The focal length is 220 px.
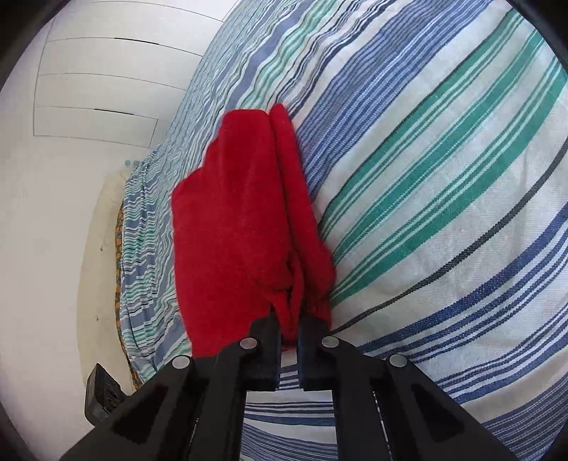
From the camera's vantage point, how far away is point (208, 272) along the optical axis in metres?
0.165

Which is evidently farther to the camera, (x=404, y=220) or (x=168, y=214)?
(x=168, y=214)

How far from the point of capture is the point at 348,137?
0.101 meters

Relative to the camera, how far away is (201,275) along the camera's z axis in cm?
17.0

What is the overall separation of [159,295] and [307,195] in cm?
72.0

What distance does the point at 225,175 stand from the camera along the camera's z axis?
138 millimetres

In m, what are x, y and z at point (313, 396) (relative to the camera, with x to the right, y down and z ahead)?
(0.015, 0.087, 0.101)

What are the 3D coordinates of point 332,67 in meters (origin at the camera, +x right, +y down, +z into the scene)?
(0.031, -0.118, 0.109)

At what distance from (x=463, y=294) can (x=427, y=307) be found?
0.015 metres

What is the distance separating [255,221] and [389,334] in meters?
0.086

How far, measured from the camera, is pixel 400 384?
52 mm

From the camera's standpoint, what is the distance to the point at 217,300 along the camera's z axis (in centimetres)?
15.4

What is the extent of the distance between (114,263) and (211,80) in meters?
1.087

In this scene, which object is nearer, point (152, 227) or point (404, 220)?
point (404, 220)

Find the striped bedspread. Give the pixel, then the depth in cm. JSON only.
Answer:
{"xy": [443, 177], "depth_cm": 6.3}

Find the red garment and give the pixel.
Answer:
[231,220]

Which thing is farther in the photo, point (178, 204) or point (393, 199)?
point (178, 204)

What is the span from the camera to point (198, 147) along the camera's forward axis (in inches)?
14.44

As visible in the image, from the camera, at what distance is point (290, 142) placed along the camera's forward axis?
0.131 meters
